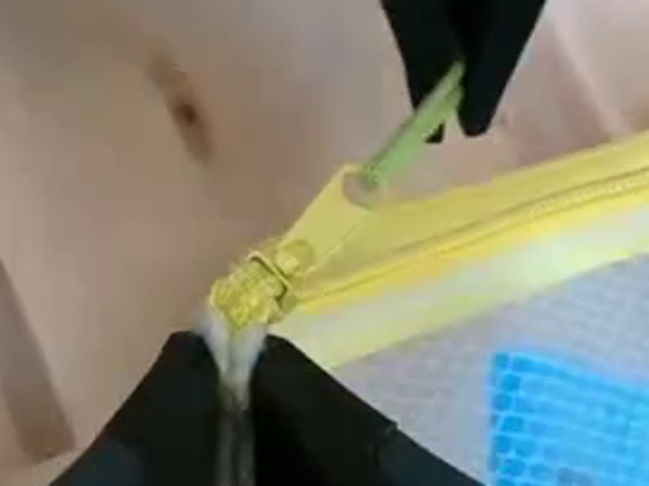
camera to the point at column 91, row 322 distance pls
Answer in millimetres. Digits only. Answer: 147
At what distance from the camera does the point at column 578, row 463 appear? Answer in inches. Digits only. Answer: 7.2
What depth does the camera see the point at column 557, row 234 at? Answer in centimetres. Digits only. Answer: 18.1
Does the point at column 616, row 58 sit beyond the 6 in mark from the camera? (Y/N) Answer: Y
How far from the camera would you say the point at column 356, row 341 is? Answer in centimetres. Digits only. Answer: 16.0
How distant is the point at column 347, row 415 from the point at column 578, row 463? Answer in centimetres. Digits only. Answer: 11.9
